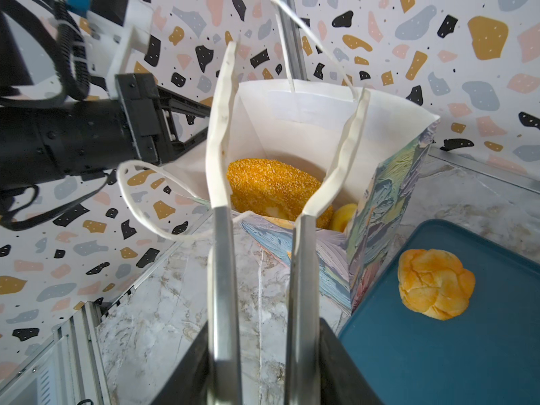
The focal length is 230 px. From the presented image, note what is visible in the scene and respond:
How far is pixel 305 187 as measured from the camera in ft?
0.880

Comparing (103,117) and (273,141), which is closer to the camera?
(103,117)

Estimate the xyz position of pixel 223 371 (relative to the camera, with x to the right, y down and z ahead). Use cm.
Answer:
(-1.4, 4.8, 6.9)

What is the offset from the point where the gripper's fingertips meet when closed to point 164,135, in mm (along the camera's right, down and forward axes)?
(-91, -106, 106)

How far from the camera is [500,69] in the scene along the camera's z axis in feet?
1.096

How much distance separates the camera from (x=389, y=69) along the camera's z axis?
0.445m

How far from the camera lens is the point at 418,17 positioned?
361mm

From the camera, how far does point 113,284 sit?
54.1cm

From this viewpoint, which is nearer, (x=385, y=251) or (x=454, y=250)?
(x=385, y=251)

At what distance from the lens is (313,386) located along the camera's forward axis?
7.0 cm

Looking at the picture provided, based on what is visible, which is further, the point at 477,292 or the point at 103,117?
the point at 477,292

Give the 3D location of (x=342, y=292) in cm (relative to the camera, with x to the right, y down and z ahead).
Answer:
(7.9, 9.2, 25.3)

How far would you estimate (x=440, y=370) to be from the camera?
0.284m

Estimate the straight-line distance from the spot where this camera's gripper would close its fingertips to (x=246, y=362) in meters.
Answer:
0.321

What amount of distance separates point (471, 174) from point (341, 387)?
0.496 m

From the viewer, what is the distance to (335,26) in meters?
0.463

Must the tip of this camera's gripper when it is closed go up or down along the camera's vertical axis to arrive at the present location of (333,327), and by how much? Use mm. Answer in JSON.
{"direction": "down", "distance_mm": 127}

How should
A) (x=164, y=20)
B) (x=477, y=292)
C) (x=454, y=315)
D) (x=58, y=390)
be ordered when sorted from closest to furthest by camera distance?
(x=454, y=315), (x=477, y=292), (x=164, y=20), (x=58, y=390)

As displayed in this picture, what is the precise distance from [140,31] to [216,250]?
22.3 cm

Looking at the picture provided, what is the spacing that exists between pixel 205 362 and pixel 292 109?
0.239 metres

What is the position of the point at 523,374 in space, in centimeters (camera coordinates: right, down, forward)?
(28.5, 18.1, 26.3)

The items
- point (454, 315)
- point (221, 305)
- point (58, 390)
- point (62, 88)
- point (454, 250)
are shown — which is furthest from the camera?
point (58, 390)

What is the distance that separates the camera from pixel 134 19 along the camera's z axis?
0.197 metres

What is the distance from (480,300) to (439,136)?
0.972 ft

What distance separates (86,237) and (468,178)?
73.7 cm

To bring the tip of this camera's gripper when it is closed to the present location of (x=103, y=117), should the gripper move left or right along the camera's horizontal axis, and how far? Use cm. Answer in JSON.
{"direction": "left", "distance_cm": 13.2}

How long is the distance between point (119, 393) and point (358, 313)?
0.421 meters
